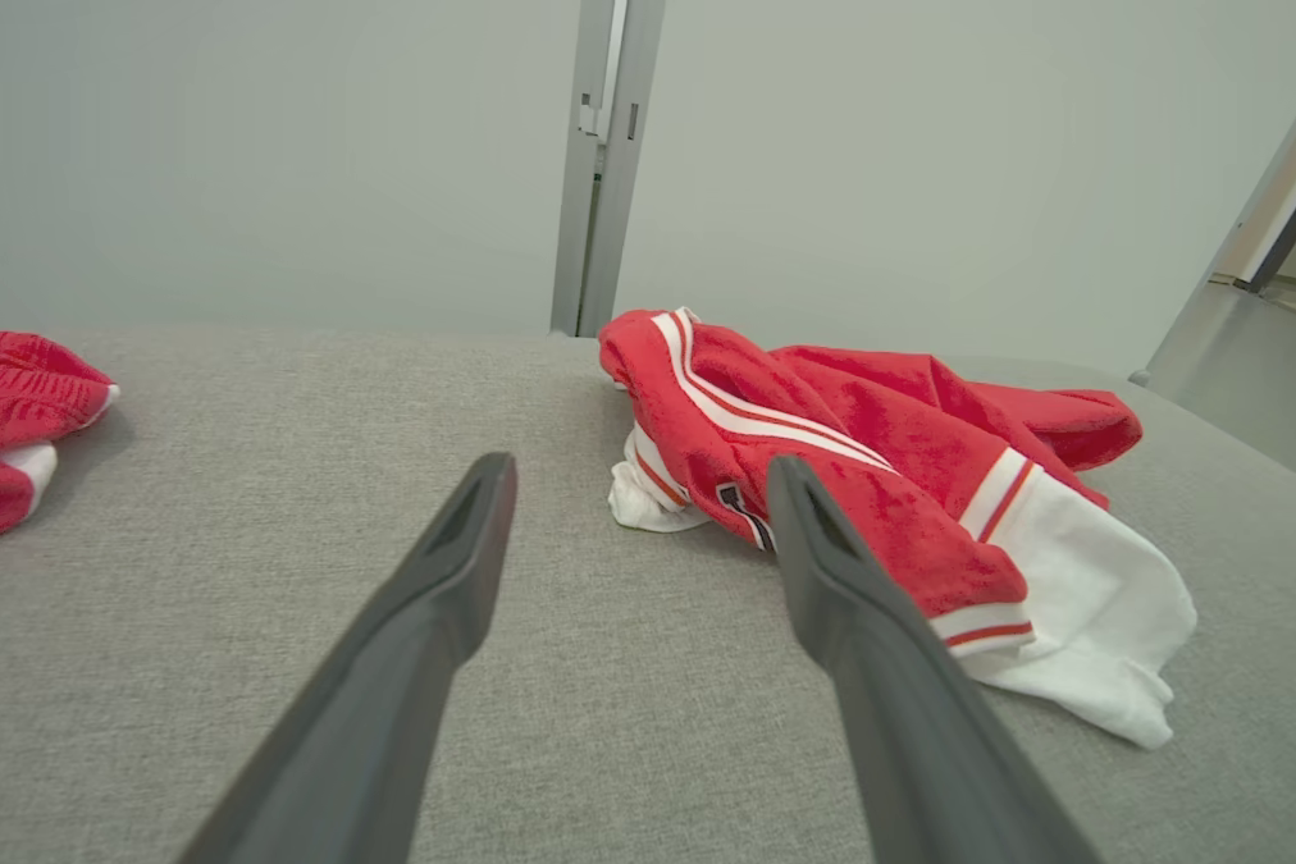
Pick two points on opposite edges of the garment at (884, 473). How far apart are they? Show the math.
Actual span ≈ 25.8 cm
Opposite edges: (600, 360), (1187, 594)
Apparent span = √((1187 − 600)² + (594 − 360)²) = 632 px
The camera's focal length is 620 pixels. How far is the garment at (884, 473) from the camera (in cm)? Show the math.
Distance from the camera = focal length × actual span ÷ apparent span = 620 × 25.8 ÷ 632 = 25.3 cm
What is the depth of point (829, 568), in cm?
8.0
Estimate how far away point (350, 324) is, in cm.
70.1
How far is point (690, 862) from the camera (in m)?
0.169
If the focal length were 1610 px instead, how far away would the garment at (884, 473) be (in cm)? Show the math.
Distance from the camera = focal length × actual span ÷ apparent span = 1610 × 25.8 ÷ 632 = 65.7 cm
